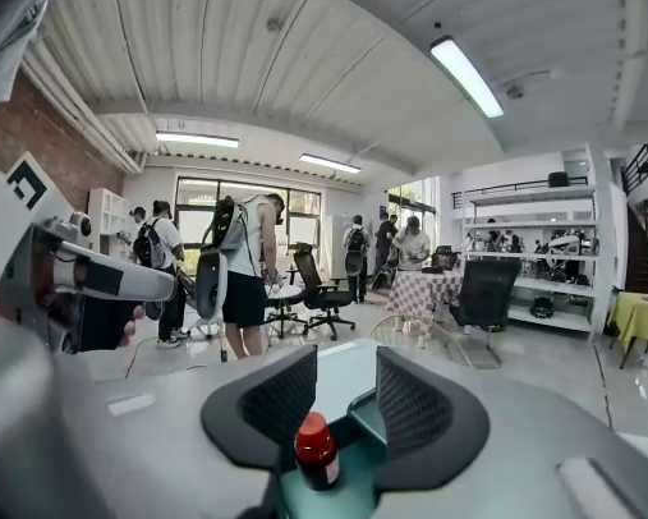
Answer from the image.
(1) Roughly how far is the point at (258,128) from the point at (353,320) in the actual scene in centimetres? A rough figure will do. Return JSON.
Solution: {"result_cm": 306}
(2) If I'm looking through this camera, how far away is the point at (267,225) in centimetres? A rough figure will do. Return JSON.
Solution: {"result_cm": 138}
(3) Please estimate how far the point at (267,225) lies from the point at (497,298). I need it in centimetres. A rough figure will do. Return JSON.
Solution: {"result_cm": 197}
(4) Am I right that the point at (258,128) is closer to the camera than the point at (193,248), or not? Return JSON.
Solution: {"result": true}
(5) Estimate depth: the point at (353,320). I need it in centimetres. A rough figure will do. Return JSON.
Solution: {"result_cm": 272}
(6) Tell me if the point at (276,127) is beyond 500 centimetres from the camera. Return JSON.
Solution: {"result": false}
